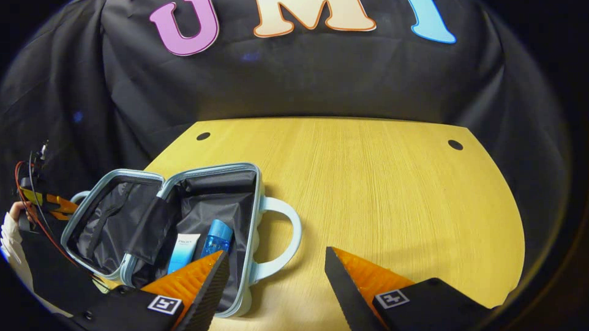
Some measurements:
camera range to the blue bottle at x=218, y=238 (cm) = 30
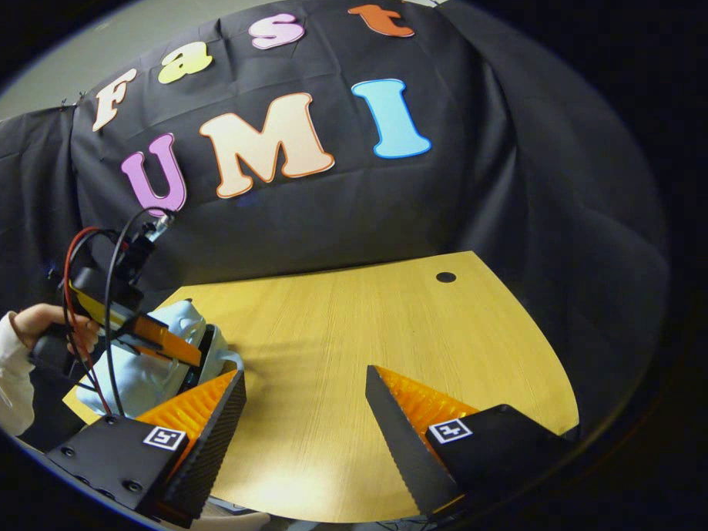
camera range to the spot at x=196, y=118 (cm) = 54
